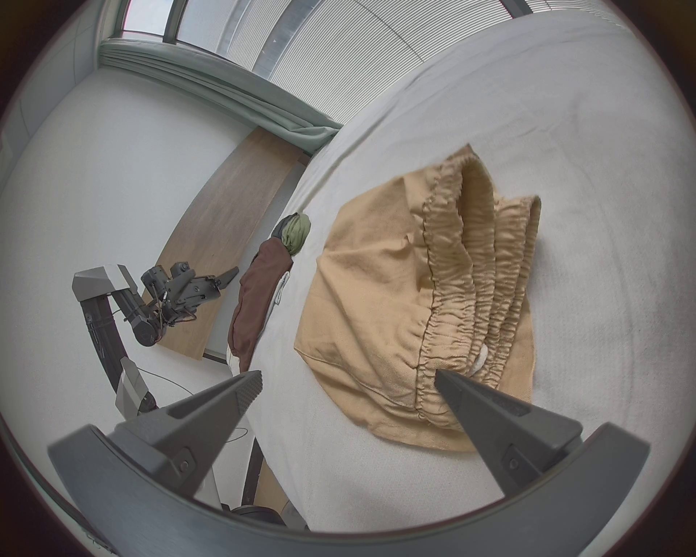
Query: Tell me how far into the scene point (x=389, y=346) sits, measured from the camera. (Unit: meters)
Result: 0.107 meters
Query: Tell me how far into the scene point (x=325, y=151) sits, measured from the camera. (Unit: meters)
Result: 0.951 meters
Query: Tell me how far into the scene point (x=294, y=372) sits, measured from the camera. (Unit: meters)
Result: 0.257 meters
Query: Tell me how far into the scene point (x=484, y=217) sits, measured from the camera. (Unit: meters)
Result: 0.096 meters
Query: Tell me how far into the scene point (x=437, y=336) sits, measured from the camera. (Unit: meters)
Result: 0.099 meters
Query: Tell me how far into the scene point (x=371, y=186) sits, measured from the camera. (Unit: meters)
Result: 0.307 meters
